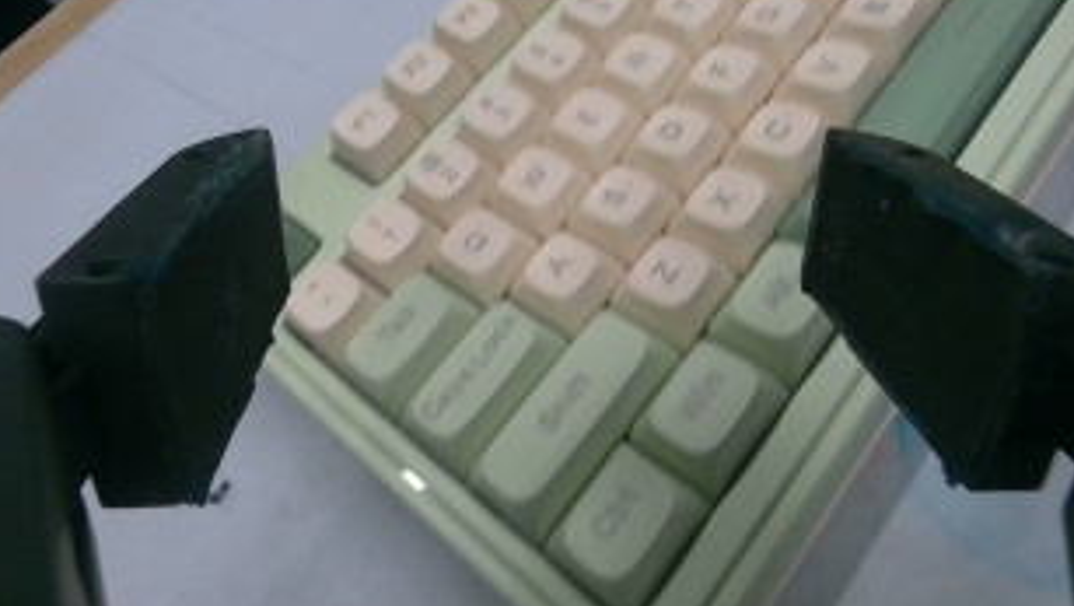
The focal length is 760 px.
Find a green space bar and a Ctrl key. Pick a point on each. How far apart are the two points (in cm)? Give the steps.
Green space bar: at (946, 82), depth ≈ 14.4 cm
Ctrl key: at (634, 520), depth ≈ 11.7 cm
Difference across the image ≈ 9.8 cm
Depth difference = 14.4 − 11.7 = 2.7 cm
Distance = √(difference across the image² + depth difference²) = √(9.8² + 2.7²) = 10.2 cm
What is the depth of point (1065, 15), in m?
0.15
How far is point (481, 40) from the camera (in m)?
0.19
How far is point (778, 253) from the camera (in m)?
0.14
